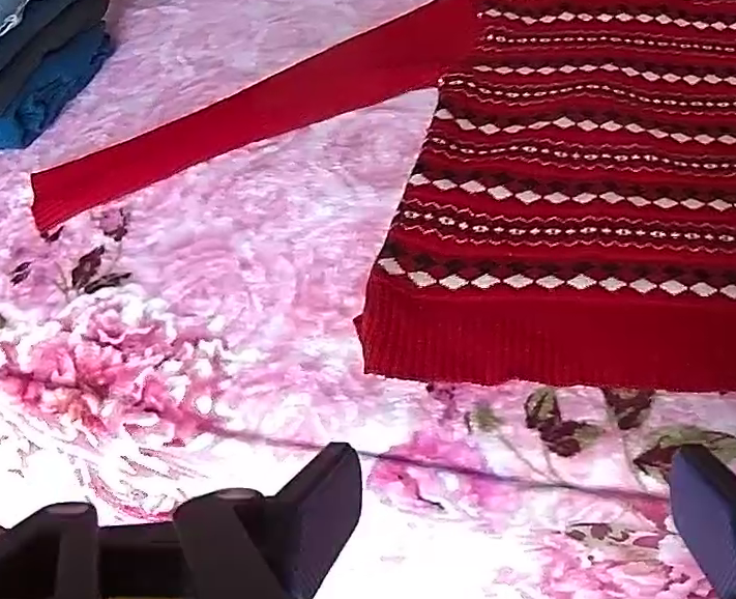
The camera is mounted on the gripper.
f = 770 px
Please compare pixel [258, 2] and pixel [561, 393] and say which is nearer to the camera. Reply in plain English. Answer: Checking pixel [258, 2] against pixel [561, 393], the one with less depth is pixel [561, 393].
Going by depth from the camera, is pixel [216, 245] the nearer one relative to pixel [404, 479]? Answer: No.
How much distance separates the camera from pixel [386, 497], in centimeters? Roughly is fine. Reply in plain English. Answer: From the lens, pixel [386, 497] is about 54 cm away.
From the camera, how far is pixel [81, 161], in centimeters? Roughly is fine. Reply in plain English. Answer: The distance from the camera to pixel [81, 161] is 80 cm.
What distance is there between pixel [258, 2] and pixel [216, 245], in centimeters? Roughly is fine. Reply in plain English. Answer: In the real scene, pixel [258, 2] and pixel [216, 245] are separated by 44 cm, point to point.
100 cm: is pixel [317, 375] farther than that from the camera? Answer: No.
